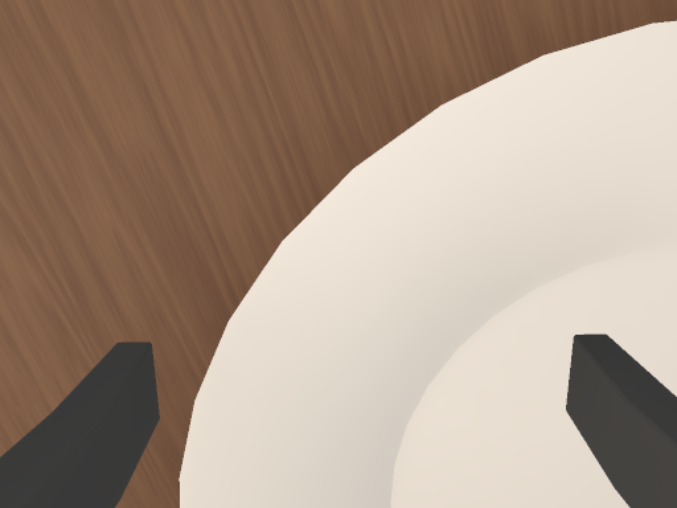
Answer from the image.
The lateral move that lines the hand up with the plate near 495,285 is 3 centimeters right.
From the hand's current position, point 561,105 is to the right.
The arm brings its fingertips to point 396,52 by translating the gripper 1 centimeter right, 6 centimeters up and 3 centimeters forward.
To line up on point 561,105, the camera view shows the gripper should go up.
